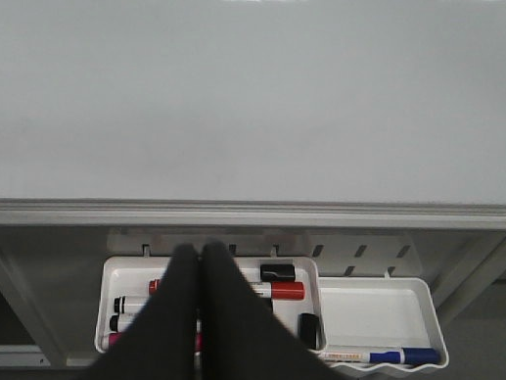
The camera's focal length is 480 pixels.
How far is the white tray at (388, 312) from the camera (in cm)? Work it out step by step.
True span ≈ 8.8 cm
Edge pixels: (383, 278), (383, 373)
Span in pixels = 373 - 278 = 95 px
Distance = focal length · true span / span in pixels = 480 · 8.8 / 95 = 44.5 cm
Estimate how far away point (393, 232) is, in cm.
34.7
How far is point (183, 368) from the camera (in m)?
0.065
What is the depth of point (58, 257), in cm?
44.6
